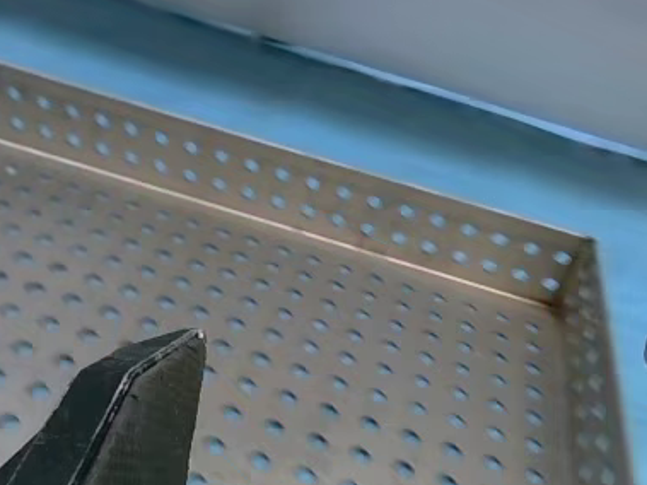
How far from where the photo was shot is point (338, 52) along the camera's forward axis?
535mm

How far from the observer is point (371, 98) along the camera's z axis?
498 millimetres

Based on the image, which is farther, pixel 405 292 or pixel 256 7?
pixel 256 7

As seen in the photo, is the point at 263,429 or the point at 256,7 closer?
the point at 263,429

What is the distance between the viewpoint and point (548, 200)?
414 mm

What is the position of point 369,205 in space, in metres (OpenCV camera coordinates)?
(0.022, -0.017, 0.316)

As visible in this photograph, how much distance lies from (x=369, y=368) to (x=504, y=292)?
0.094m

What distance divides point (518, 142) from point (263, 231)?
0.806ft

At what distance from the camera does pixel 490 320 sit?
0.297 metres

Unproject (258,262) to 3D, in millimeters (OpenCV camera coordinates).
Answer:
(-29, 9, 303)

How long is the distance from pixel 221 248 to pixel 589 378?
166mm

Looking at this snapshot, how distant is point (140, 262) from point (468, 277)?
0.494ft

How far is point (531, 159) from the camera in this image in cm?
46.6

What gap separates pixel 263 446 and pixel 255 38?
0.401 meters

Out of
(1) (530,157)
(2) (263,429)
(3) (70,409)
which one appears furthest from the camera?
(1) (530,157)

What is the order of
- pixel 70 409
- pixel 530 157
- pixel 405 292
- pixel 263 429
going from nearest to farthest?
pixel 70 409
pixel 263 429
pixel 405 292
pixel 530 157

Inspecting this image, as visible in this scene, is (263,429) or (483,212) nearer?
(263,429)

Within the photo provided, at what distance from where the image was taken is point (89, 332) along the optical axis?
0.247 metres

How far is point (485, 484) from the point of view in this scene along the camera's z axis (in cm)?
21.7

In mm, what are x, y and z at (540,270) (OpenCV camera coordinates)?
(102, 13, 311)

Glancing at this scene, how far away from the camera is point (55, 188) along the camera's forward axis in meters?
0.321

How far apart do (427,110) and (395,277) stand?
0.738 feet

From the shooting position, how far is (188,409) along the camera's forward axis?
0.093m
